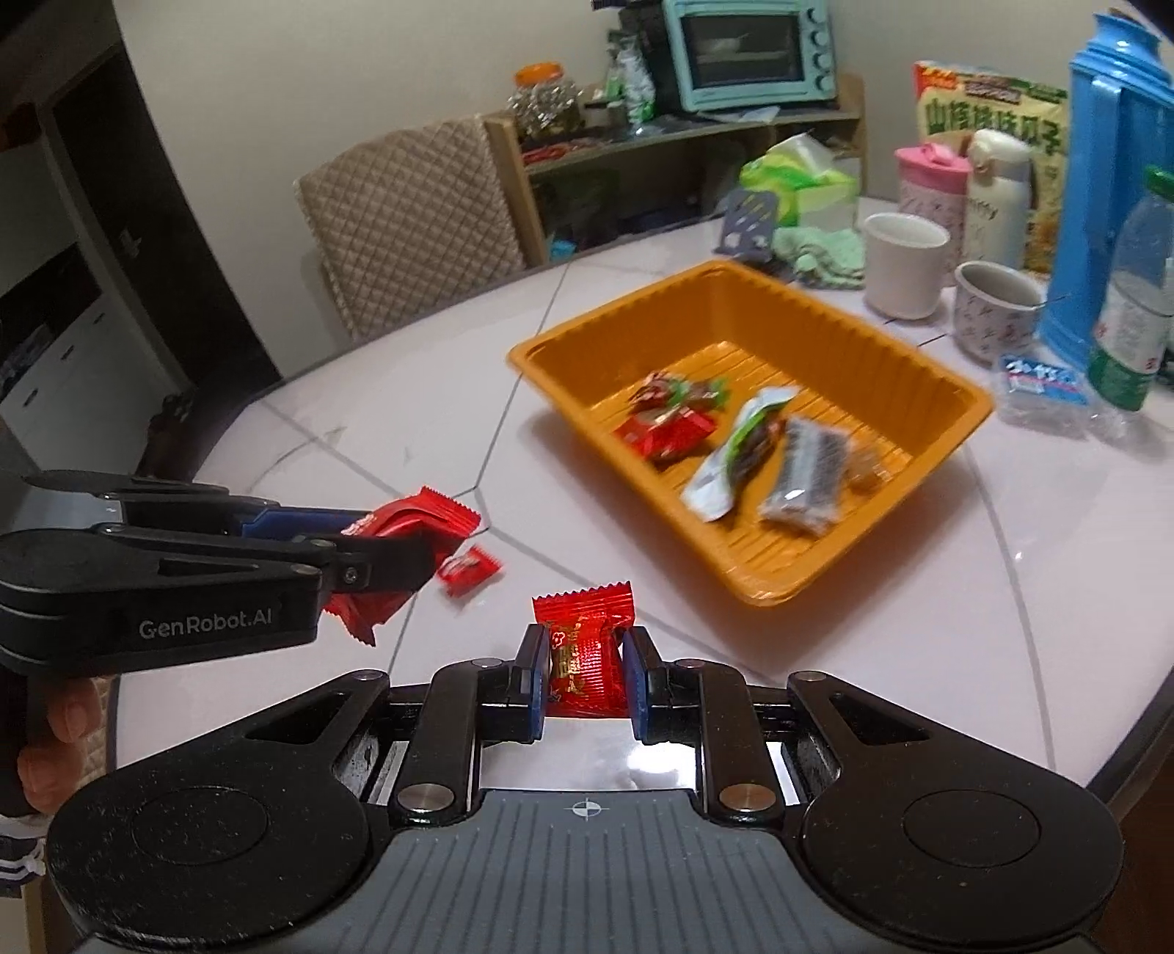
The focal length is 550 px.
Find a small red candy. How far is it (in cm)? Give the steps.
Pixel: (469, 569)
Edges: (442, 586), (492, 555)
Apparent span = √((492 - 442)² + (586 - 555)²) = 59 px
Real span ≈ 3.7 cm
Distance = focal length · real span / apparent span = 550 · 3.7 / 59 = 34.5 cm
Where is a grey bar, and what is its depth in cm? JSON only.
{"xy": [803, 470], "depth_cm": 31.5}
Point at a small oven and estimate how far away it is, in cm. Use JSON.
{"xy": [748, 52], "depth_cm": 92.1}
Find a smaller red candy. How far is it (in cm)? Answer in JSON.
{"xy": [582, 646], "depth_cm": 14.1}
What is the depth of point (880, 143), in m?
1.002
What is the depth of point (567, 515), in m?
0.370
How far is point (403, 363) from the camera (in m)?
0.568
